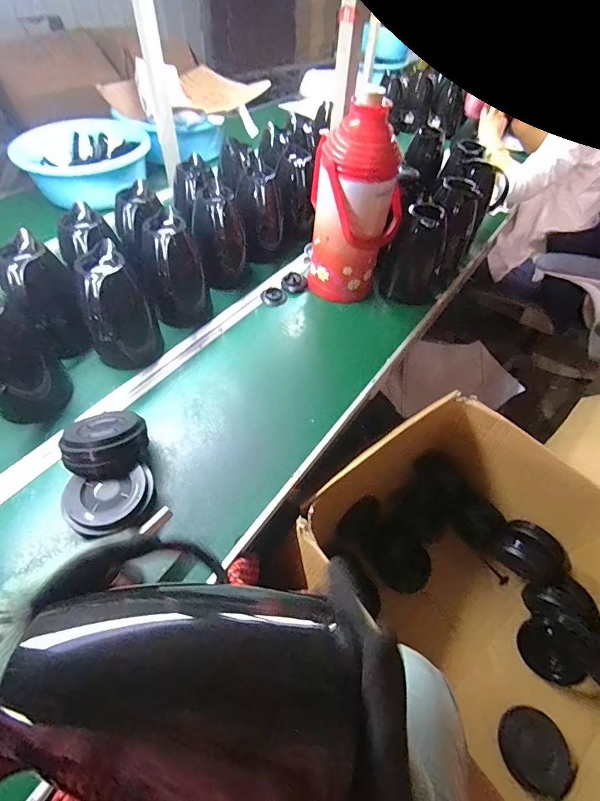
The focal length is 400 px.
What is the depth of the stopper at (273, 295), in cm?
93.0
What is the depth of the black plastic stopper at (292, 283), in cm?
95.1
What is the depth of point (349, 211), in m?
0.755
